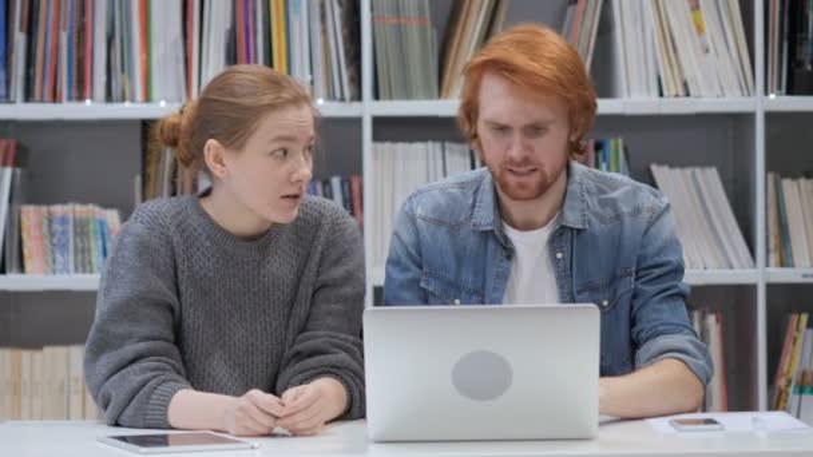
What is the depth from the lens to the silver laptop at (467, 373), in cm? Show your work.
Edges: (364, 374), (598, 371)
True size across the line of sight ~ 35.7 cm
Size in the image = sqrt((598 - 364)**2 + (374 - 371)**2) = 234 px
Focal length ~ 2120 px
Depth = focal length * true size / size in the image = 2120 * 35.7 / 234 = 323.4 cm
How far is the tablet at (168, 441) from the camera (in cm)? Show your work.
Edges: (107, 444), (245, 439)
True size across the line of sight ~ 21.6 cm
Size in the image = sqrt((245 - 107)**2 + (444 - 439)**2) = 138 px
Depth = focal length * true size / size in the image = 2120 * 21.6 / 138 = 331.8 cm
